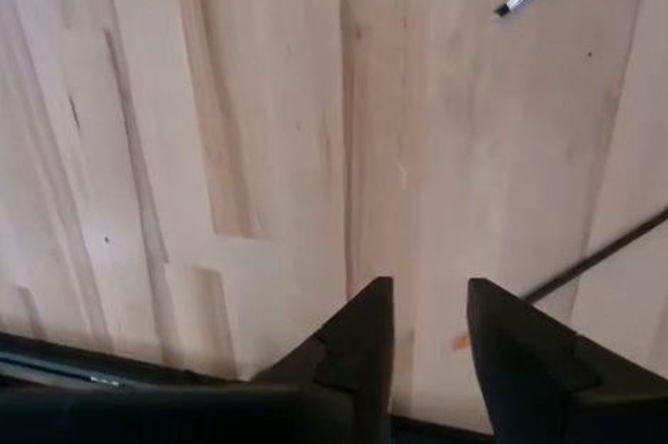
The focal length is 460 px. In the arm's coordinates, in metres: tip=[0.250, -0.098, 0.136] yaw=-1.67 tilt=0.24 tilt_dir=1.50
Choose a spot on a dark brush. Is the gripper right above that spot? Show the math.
Dark brush: pixel (621, 241)
Where the gripper would land: (477, 162)
Offset right in the image ≈ 0.079 m
Offset up in the image ≈ -0.040 m
Image right, in the arm's axes = (cos(yaw), sin(yaw)) = (cos(-1.67), sin(-1.67)) = (-0.099, -0.995)
Image up, in the arm's axes = (-sin(yaw), cos(yaw)) = (0.995, -0.099)
Move = offset right * image right + offset up * image up = 0.079 * (-0.099, -0.995) + (-0.040) * (0.995, -0.099) = (-0.048, -0.075) m
New position = tip + move = (0.250, -0.098) + (-0.048, -0.075) = (0.202, -0.173) m
Distance to move = sqrt((-0.048)^2 + (-0.075)^2) = 0.089 m
Lined up (within 0.02 m)? 0.089 >= 0.02, so no
